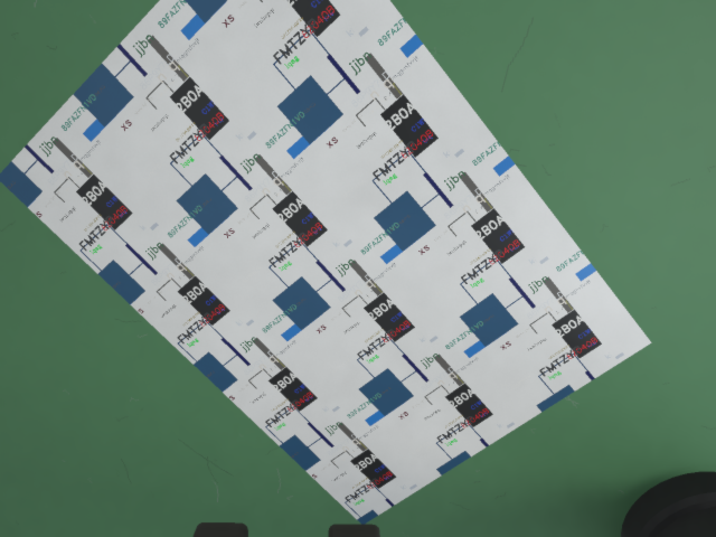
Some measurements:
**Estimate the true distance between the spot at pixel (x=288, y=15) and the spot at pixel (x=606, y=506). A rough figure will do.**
34 cm

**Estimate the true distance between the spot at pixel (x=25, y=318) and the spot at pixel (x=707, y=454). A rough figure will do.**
41 cm

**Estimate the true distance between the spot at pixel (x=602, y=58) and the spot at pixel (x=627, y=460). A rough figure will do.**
23 cm

